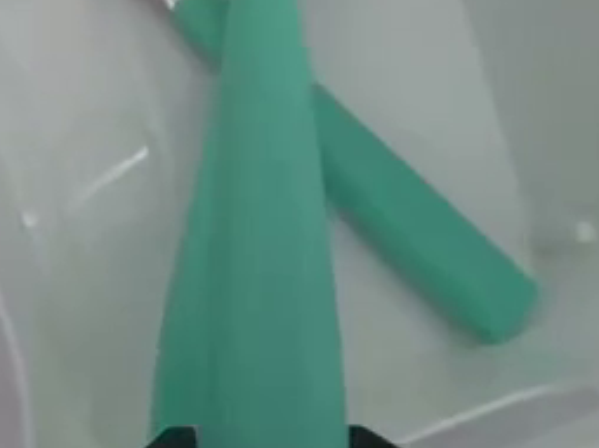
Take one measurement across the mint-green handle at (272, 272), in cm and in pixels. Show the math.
Physical span ≈ 1.7 cm
Edge pixels: (209, 276), (332, 269)
Span in pixels = √((332 - 209)² + (276 - 269)²) = 123 px
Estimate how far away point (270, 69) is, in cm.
11.9
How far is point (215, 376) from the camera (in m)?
0.10
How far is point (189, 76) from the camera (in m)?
0.19
